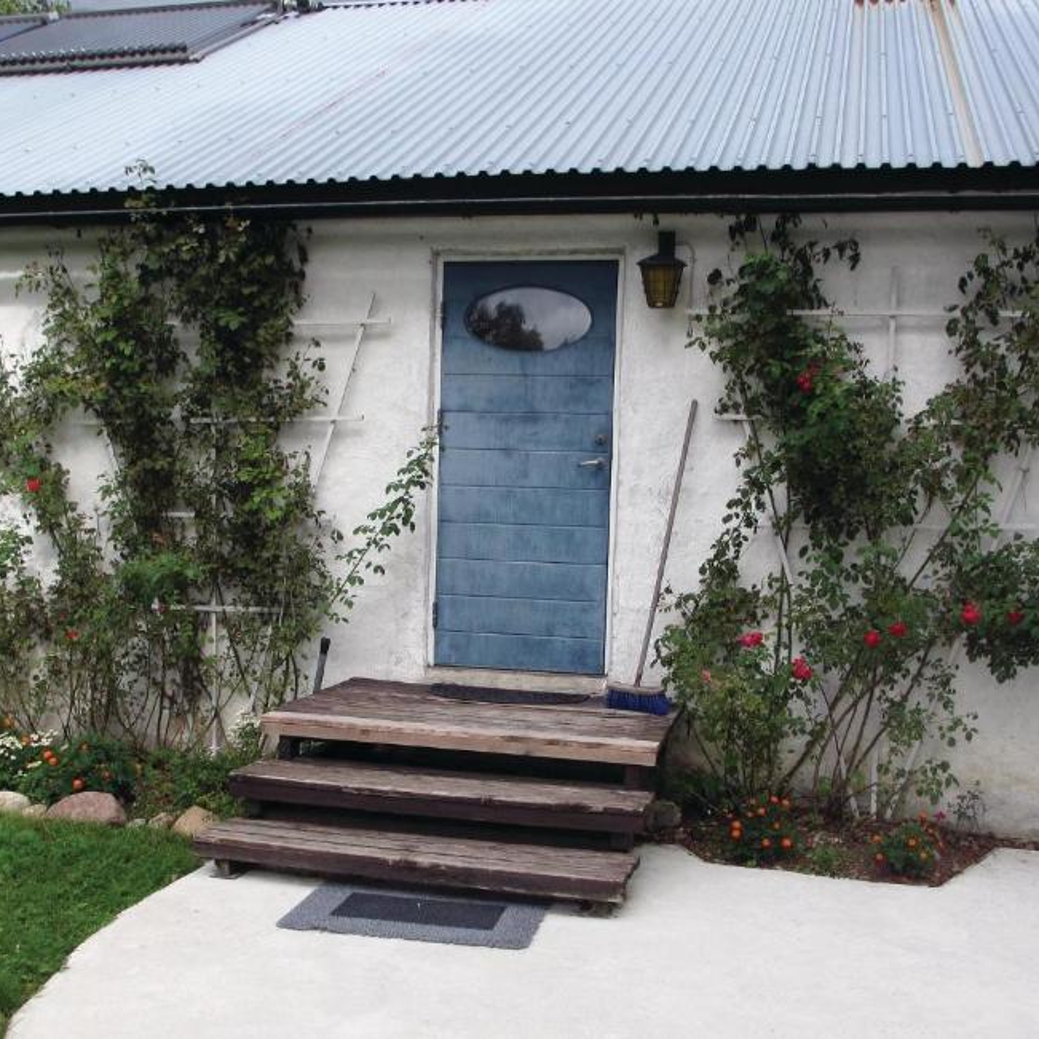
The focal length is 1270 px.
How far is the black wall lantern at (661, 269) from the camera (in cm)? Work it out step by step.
Edge pixels: (657, 231), (674, 307)
Actual size ≈ 35.5 cm
Size in pixels = √((674 - 657)² + (307 - 231)²) = 78 px
Depth = focal length × actual size / size in pixels = 1270 × 35.5 / 78 = 578.0 cm
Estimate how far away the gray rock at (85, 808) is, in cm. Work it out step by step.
Edge pixels: (47, 808), (126, 815)
Actual size ≈ 36.1 cm
Size in pixels = √((126 - 47)² + (815 - 808)²) = 79 px
Depth = focal length × actual size / size in pixels = 1270 × 36.1 / 79 = 580.3 cm
